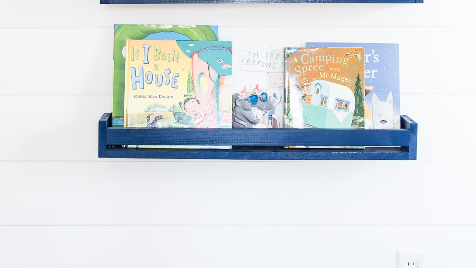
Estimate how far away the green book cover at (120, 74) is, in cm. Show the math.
Opposite edges: (113, 39), (217, 39)
Physical size ~ 25.7 cm
Size in the image = 217 - 113 = 104 px
Focal length ~ 590 px
Distance = focal length * physical size / size in the image = 590 * 25.7 / 104 = 145.8 cm
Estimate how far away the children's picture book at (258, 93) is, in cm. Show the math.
Opposite edges: (259, 49), (259, 128)
Physical size ~ 19.7 cm
Size in the image = 128 - 49 = 79 px
Distance = focal length * physical size / size in the image = 590 * 19.7 / 79 = 147.1 cm
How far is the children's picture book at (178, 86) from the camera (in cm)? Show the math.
Opposite edges: (125, 80), (231, 80)
Physical size ~ 25.6 cm
Size in the image = 231 - 125 = 106 px
Distance = focal length * physical size / size in the image = 590 * 25.6 / 106 = 142.5 cm
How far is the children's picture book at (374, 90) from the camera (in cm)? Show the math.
Opposite edges: (305, 45), (398, 45)
Physical size ~ 23.1 cm
Size in the image = 398 - 305 = 93 px
Distance = focal length * physical size / size in the image = 590 * 23.1 / 93 = 146.5 cm
